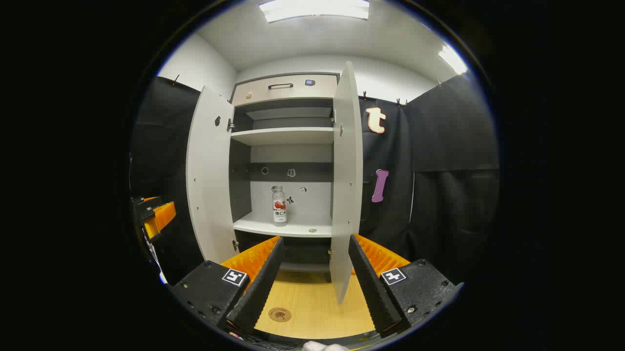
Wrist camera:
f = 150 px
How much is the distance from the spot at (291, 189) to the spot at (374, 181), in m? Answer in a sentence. The spot at (291, 189) and the spot at (374, 181) are 0.636 m apart.
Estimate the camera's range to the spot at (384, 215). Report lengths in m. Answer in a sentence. The camera sees the spot at (384, 215) at a depth of 1.114 m.
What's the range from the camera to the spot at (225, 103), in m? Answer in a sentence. Measured from the camera, the spot at (225, 103) is 0.459 m away.
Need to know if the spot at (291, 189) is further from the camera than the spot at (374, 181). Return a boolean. False
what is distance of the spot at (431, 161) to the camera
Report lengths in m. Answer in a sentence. Relative to the camera, the spot at (431, 161) sits at a depth of 0.849 m.
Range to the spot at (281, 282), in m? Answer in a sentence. The distance between the lens and the spot at (281, 282) is 0.592 m.
